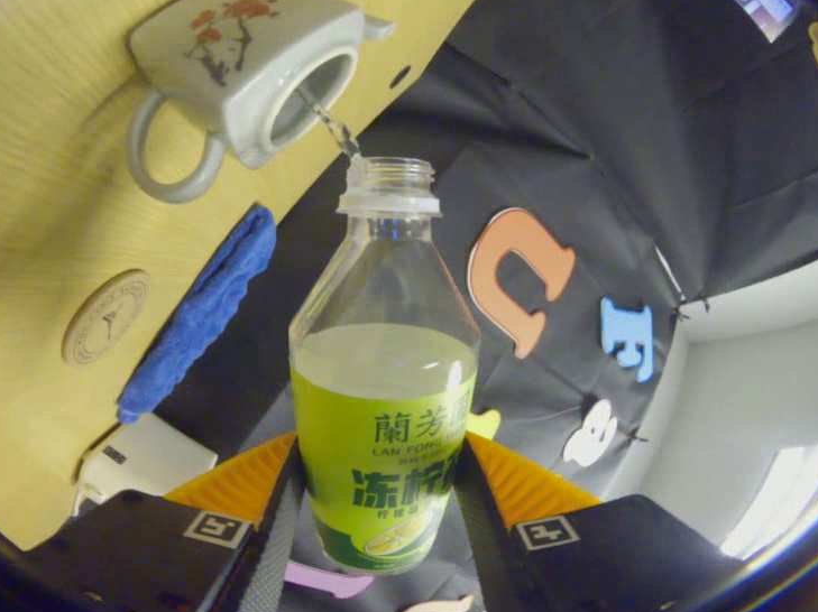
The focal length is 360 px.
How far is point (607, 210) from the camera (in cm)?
104.7
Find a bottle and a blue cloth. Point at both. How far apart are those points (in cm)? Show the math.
Bottle: pixel (380, 331), depth ≈ 9.8 cm
Blue cloth: pixel (207, 299), depth ≈ 33.5 cm
Gap in the image plane ≈ 18.5 cm
Depth gap = 33.5 - 9.8 = 23.7 cm
Total distance = sqrt(gap in the image plane^2 + depth gap^2) = sqrt(18.5^2 + 23.7^2) = 30.1 cm
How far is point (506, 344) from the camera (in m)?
0.809
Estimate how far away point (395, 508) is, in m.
0.101
